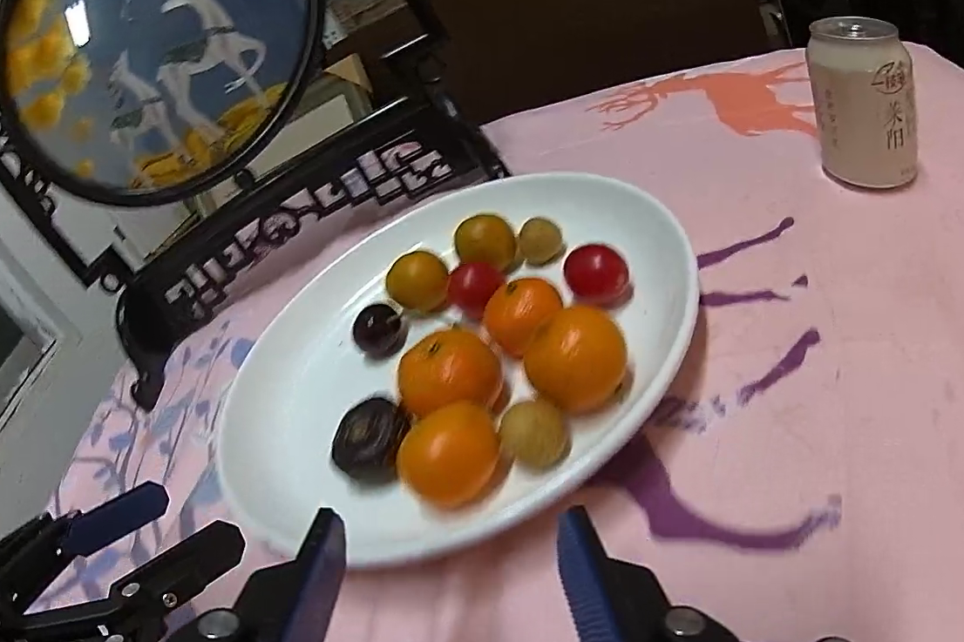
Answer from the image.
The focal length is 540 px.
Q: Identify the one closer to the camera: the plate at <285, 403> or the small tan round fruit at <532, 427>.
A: The small tan round fruit.
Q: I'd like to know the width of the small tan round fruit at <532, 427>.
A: 1.0 inches.
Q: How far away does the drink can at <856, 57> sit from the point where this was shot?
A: 6.7 inches.
